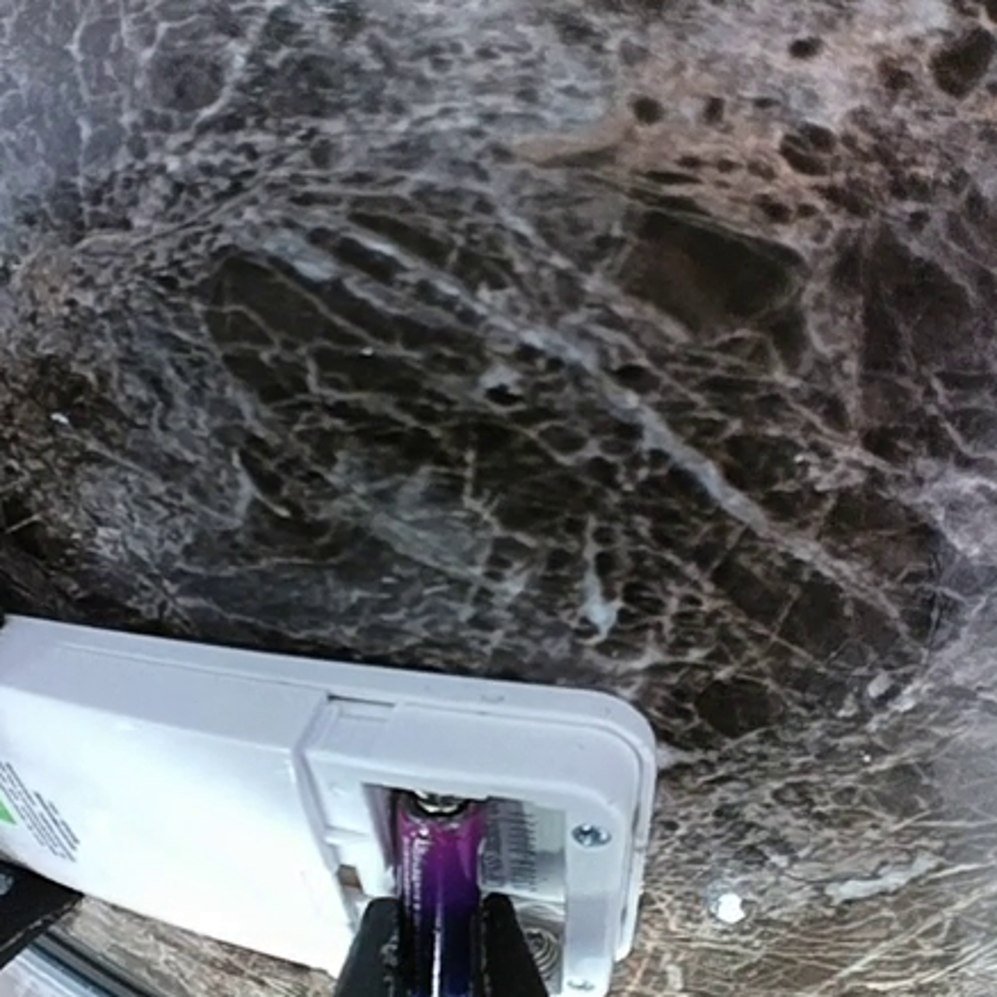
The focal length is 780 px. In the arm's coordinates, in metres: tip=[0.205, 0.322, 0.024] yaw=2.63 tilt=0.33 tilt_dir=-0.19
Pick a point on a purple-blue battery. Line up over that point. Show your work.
Purple-blue battery: at (439, 831)
Going straight down, the gripper lands at: (437, 927)
Offset right in the picture ≈ 0.001 m
Offset up in the picture ≈ 0.023 m
Picture right, in the arm's axes = (cos(yaw), sin(yaw)) = (cos(2.63), sin(2.63)) = (-0.872, 0.490)
Picture up, in the arm's axes = (-sin(yaw), cos(yaw)) = (-0.490, -0.872)
Move = offset right · picture right + offset up · picture up = 0.001 · (-0.872, 0.490) + 0.023 · (-0.490, -0.872) = (-0.012, -0.020) m
Target = tip + move = (0.205, 0.322) + (-0.012, -0.020) = (0.193, 0.302) m
Length of the move = √((-0.012)² + (-0.020)²) = 0.023 m
Already lined up (within 0.02 m)? 0.023 ≥ 0.02, so no
